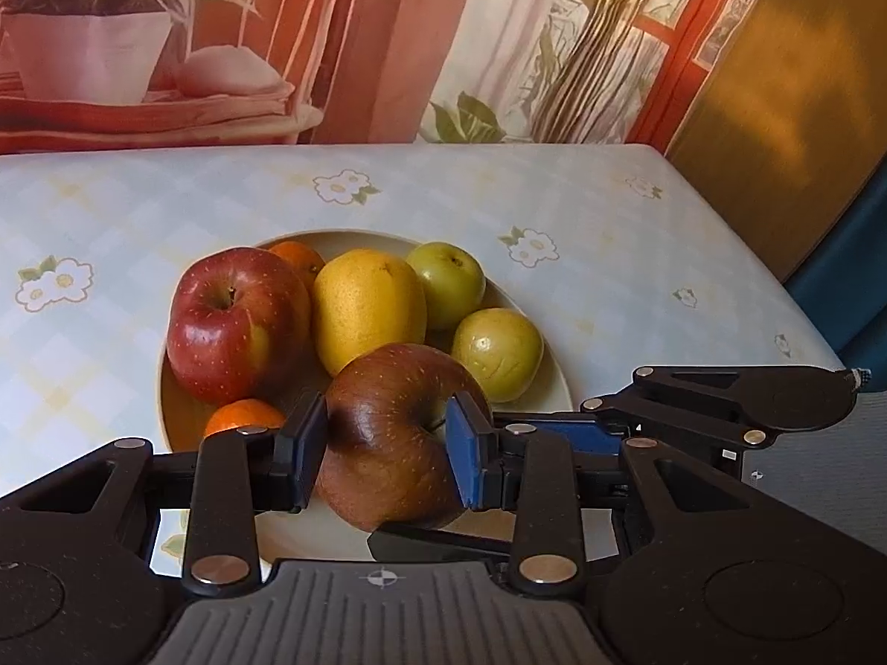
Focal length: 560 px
Which direction word would guide someone correctly about where the red apple located at x=239, y=306 is relative to the big dark-red apple located at x=384, y=471, left or right? Left
If the big dark-red apple located at x=384, y=471 were shoved sideways into the red apple located at x=239, y=306, which side of the big dark-red apple located at x=384, y=471 would take the hit, right or left, as the camera sees it? Left
